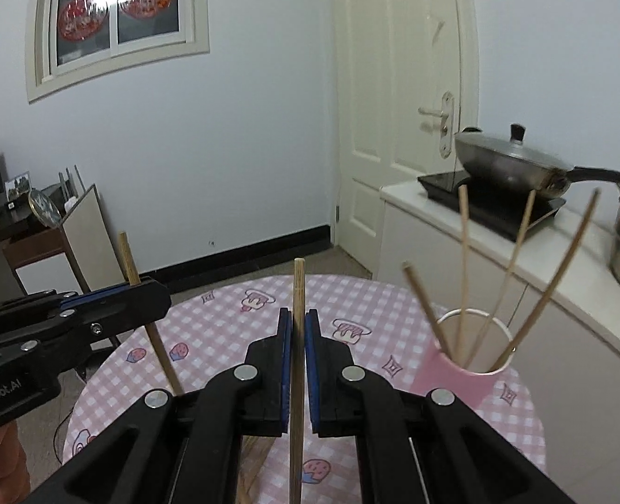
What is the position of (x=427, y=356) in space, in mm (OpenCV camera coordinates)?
(106, 93, 230)

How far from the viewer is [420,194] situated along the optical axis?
62.1 centimetres

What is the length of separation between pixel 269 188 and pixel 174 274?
30.83 inches

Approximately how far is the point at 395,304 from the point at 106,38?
1749 millimetres

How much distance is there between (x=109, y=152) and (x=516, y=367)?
1.75 m

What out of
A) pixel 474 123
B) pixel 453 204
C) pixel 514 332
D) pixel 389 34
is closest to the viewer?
pixel 514 332

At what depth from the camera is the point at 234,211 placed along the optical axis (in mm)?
1628

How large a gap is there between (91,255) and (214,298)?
919 millimetres

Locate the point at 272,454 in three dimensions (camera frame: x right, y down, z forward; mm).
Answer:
(-34, 197, 228)

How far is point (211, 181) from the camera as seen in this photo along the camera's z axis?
148.5 cm

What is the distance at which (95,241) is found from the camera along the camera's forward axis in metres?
1.03

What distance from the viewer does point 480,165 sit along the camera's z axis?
0.50 m

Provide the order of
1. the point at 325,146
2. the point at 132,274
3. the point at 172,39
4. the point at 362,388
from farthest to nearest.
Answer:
the point at 325,146 → the point at 172,39 → the point at 132,274 → the point at 362,388

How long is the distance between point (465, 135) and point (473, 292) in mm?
356

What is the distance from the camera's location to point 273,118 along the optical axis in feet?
4.80

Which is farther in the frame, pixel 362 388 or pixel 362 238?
pixel 362 238

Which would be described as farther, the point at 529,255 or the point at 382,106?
the point at 382,106

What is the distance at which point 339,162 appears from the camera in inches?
65.34

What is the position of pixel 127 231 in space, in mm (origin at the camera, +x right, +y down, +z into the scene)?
(-1021, -111, 1381)

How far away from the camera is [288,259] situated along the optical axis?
1.82 metres

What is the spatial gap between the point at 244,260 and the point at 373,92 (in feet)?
4.03

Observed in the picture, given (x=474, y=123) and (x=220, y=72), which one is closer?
(x=474, y=123)

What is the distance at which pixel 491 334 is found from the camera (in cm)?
22.9
